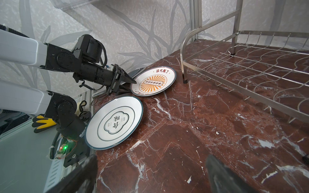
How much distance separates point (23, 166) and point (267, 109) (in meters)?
0.713

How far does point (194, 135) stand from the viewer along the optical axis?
26.0 centimetres

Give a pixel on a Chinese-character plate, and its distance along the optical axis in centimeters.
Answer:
(115,121), 36.8 centimeters

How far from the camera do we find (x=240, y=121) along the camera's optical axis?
249 millimetres

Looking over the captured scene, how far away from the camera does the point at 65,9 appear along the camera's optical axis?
1.488 ft

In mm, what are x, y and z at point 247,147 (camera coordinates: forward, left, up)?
(211, -189, -91)

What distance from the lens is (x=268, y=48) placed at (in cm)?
40.7

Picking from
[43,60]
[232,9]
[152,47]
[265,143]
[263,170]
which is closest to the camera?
[263,170]

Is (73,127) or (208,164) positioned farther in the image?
(73,127)

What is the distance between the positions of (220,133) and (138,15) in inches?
24.75

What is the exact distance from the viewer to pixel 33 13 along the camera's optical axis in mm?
431

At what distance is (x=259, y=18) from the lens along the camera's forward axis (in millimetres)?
438

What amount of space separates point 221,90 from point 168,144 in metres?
0.224

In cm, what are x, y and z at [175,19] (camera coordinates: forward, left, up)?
(66.2, -15.1, 44.4)

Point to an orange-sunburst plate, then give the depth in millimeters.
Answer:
(153, 84), 469 millimeters

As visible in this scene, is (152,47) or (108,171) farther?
(152,47)

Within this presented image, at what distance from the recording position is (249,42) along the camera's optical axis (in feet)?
1.596

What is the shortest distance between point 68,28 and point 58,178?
54.7 cm

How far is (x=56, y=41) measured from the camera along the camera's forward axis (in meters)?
0.495
